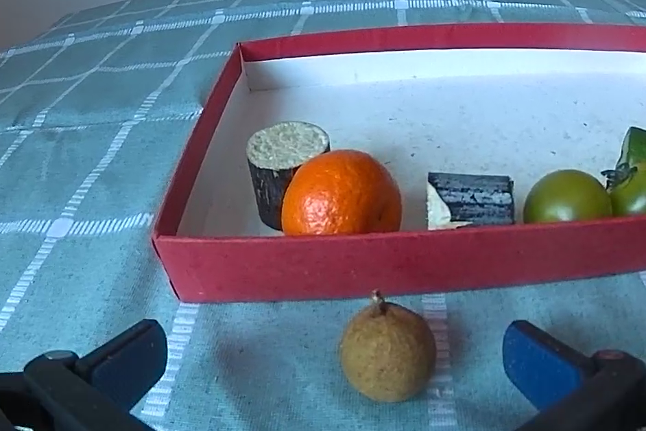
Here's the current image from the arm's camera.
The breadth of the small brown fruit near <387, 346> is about 1.1 inches.
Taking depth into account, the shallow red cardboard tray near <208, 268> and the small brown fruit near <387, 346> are 2.7 inches apart.
